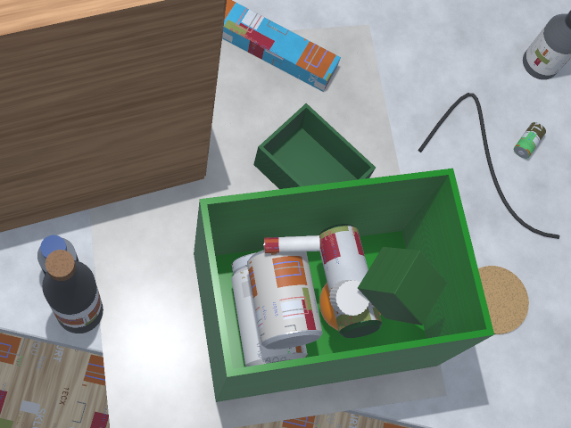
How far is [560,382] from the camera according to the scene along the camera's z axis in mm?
1198

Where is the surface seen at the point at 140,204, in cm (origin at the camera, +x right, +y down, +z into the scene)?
(-19.8, -1.3, 120.2)

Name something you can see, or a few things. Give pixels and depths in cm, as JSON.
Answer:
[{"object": "bin", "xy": [310, 153], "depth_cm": 125.6}]

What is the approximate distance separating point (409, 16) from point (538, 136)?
0.885 ft

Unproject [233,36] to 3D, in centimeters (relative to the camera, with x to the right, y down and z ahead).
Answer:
(-7.6, -25.8, 127.8)

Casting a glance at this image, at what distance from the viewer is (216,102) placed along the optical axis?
49.85 inches

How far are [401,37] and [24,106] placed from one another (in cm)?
66.4

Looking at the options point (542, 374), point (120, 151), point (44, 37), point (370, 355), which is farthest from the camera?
point (542, 374)

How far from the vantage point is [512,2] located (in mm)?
1388

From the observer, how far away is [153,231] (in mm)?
1192

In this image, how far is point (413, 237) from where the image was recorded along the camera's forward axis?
1.189m

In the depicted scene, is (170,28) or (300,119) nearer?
(170,28)

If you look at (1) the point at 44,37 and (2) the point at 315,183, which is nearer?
(1) the point at 44,37

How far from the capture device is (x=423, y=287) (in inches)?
38.88

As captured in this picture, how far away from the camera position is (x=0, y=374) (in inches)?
69.20

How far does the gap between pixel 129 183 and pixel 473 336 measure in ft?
1.577

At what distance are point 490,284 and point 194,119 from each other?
1.599 ft

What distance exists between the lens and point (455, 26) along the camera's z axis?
136.0 centimetres
